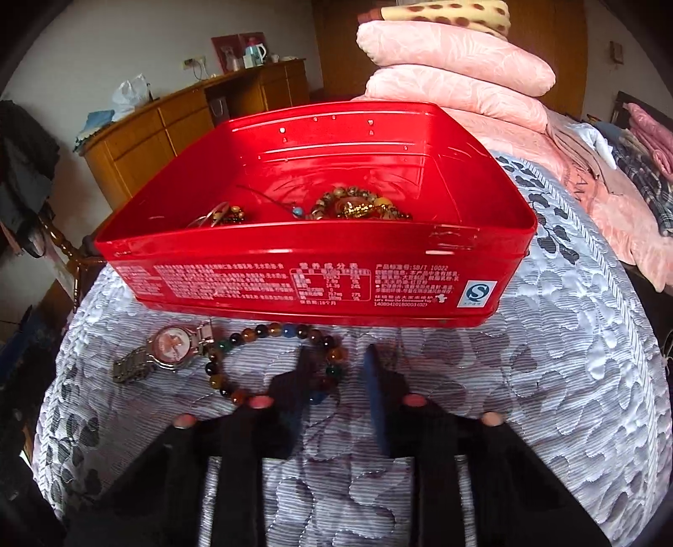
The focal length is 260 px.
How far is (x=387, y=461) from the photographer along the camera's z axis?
3.63 inches

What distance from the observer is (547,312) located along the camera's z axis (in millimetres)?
124

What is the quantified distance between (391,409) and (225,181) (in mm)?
284

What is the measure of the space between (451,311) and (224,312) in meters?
0.123

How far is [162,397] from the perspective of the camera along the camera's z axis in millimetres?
115

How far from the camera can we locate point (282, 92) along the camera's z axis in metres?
1.867

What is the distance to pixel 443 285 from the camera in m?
0.104

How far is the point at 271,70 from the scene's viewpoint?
63.69 inches

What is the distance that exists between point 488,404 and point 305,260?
109mm

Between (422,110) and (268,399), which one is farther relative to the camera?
(422,110)

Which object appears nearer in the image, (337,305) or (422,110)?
(337,305)

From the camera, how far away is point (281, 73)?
1730 mm

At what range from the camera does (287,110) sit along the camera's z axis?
0.781ft

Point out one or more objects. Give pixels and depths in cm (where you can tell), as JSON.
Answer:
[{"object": "red tin box", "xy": [320, 286], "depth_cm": 11.3}, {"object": "bangle", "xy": [219, 217]}, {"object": "multicoloured bead bracelet", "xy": [269, 333]}, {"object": "silver wristwatch", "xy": [168, 347], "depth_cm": 12.2}]

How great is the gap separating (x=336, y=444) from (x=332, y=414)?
15 millimetres

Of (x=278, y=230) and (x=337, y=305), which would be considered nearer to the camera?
(x=278, y=230)

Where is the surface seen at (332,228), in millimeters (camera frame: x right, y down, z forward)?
(-2, -20, 87)

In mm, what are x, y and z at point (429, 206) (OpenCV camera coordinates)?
(79, -69, 205)
